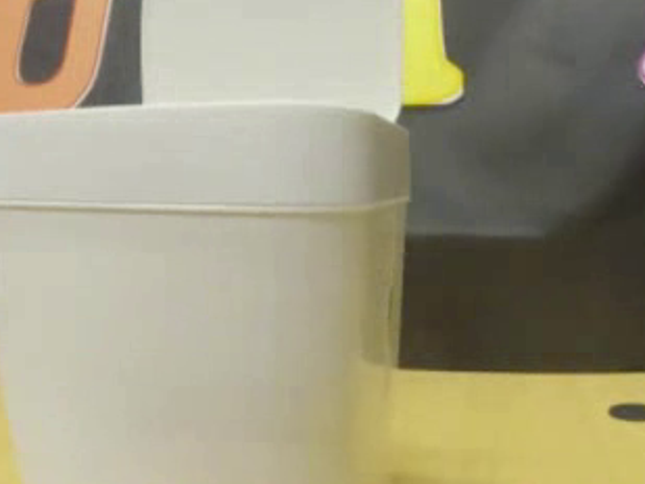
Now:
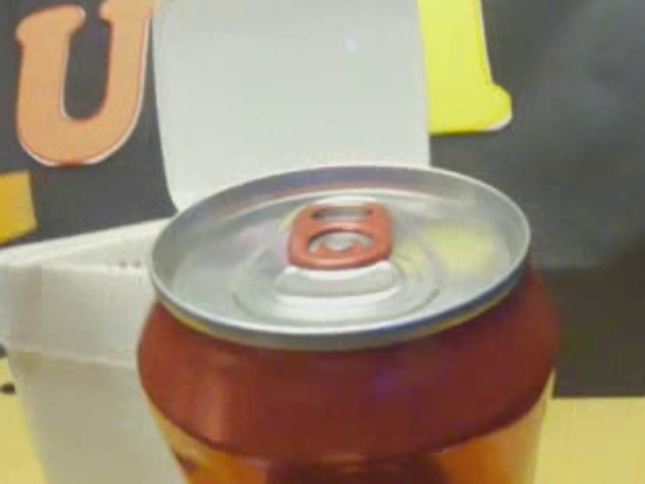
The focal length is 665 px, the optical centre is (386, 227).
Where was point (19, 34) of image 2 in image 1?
out of view
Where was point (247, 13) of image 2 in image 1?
out of view
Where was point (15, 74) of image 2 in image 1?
out of view
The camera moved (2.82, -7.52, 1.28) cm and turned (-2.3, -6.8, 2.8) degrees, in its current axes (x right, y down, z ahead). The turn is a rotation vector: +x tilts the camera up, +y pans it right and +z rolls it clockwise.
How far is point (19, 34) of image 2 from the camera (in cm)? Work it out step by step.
Match in image 1: out of view, so can't triangulate
Depth ≈ 100.3 cm
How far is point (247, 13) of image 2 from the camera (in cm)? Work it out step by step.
Match in image 1: out of view, so can't triangulate
Depth ≈ 41.8 cm
